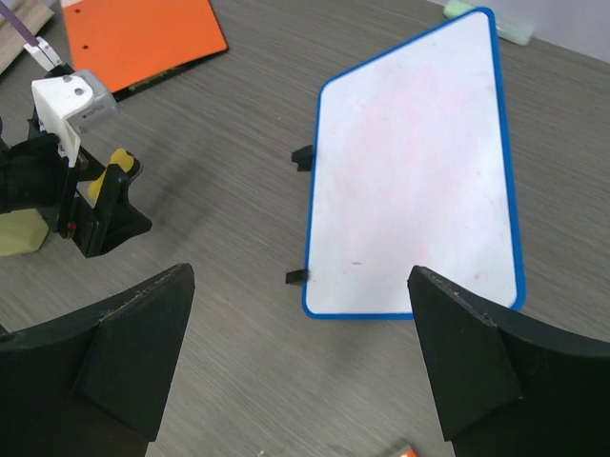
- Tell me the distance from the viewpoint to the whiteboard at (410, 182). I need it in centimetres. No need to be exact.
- 35 centimetres.
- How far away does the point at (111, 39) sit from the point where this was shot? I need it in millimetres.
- 590 millimetres.
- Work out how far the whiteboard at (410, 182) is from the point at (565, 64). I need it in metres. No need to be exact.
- 0.30 metres.
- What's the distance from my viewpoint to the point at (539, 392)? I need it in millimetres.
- 67 millimetres.
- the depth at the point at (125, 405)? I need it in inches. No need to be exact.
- 4 inches.
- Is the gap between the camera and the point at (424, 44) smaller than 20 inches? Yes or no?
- Yes.
